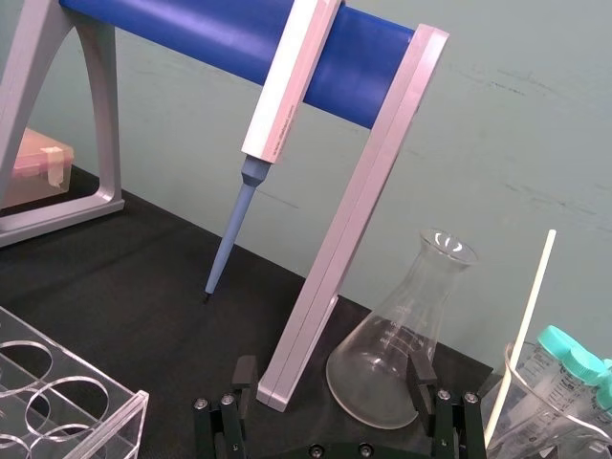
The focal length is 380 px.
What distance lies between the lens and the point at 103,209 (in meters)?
0.421

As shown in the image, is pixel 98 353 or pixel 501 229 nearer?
pixel 98 353

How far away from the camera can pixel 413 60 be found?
23.4 centimetres

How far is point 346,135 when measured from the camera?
640 mm

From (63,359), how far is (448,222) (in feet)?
1.869

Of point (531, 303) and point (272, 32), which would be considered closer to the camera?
point (272, 32)

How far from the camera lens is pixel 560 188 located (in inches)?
21.84

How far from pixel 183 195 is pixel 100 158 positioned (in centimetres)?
39.5

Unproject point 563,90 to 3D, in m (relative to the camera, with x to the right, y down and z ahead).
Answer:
(0.352, -0.202, 0.517)

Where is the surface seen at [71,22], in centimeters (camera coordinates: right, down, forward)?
(-18.9, -16.9, 29.5)

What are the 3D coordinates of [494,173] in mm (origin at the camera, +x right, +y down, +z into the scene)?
(286, -96, 578)

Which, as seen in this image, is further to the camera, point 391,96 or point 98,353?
point 98,353

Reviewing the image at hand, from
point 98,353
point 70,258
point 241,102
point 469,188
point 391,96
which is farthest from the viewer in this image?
point 241,102

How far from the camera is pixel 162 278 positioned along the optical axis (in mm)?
368

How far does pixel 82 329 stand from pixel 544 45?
63.6cm

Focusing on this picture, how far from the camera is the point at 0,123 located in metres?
0.288

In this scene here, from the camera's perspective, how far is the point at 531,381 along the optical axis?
271 mm

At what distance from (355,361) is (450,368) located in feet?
0.507

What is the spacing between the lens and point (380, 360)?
10.72 inches

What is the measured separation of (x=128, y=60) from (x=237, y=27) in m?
0.605

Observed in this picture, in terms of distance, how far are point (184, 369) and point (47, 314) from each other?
0.374 ft

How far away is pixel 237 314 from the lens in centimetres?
35.9

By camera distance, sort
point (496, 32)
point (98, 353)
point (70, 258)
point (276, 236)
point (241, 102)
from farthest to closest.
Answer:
point (276, 236)
point (241, 102)
point (496, 32)
point (70, 258)
point (98, 353)
